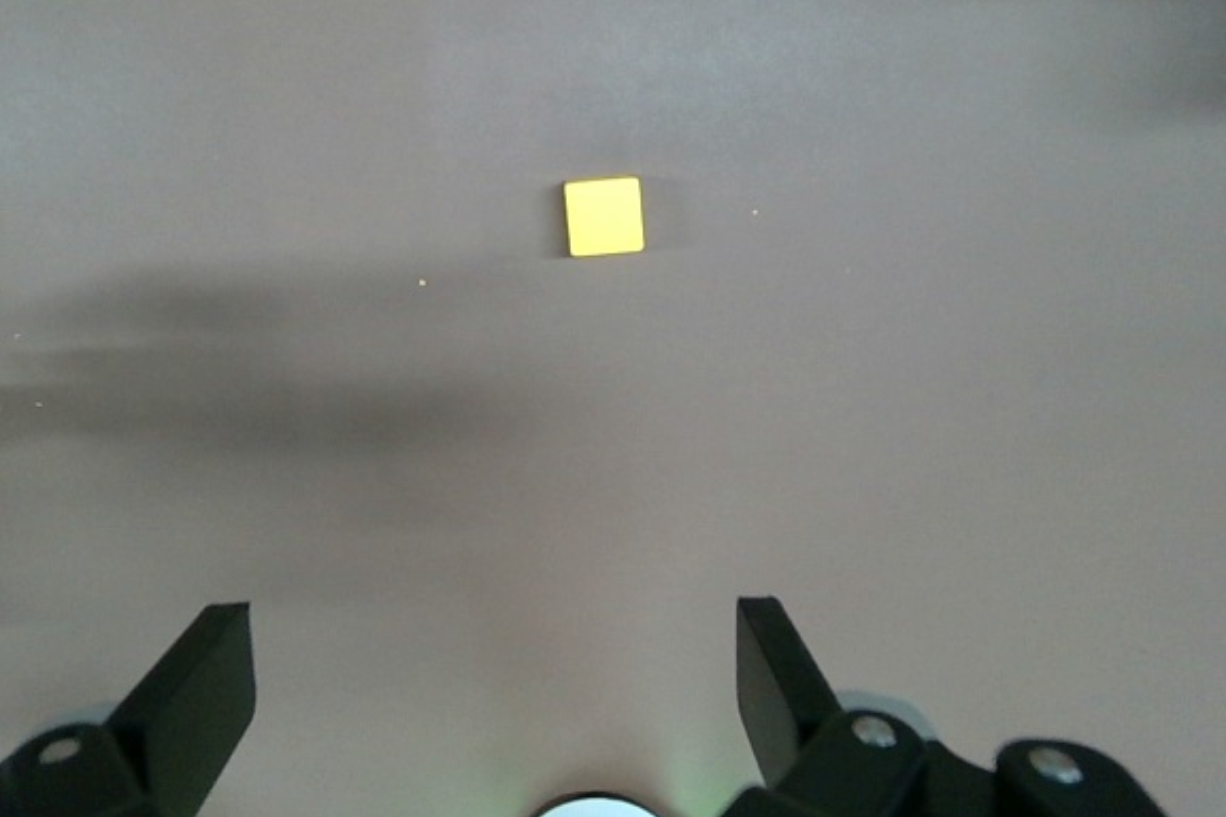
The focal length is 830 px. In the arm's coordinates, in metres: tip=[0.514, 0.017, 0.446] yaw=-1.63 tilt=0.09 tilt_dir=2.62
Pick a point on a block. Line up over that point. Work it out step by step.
Block: at (601, 215)
Where the gripper would land: (552, 280)
Gap right in the image ≈ 0.034 m
Gap up in the image ≈ 0.049 m
Image right, in the arm's axes = (cos(yaw), sin(yaw)) = (cos(-1.63), sin(-1.63)) = (-0.059, -0.998)
Image up, in the arm's axes = (-sin(yaw), cos(yaw)) = (0.998, -0.059)
Move = gap right × image right + gap up × image up = 0.034 × (-0.059, -0.998) + 0.049 × (0.998, -0.059) = (0.047, -0.037) m
Goal = tip + move = (0.514, 0.017) + (0.047, -0.037) = (0.561, -0.020) m
Distance to move = √(0.047² + (-0.037)²) = 0.060 m
Lined up before moving (within 0.02 m)? 0.060 ≥ 0.02, so no
